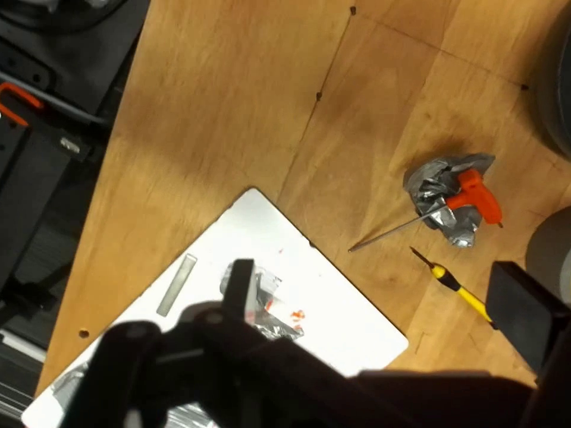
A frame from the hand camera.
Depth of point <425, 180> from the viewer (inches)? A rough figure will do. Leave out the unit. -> 14
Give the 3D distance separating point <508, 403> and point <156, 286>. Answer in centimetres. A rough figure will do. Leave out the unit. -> 33
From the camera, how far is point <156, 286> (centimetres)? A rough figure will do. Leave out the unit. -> 37
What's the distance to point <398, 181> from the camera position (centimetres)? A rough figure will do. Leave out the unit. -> 36
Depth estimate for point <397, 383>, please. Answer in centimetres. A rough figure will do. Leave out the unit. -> 9
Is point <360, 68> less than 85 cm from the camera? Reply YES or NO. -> YES
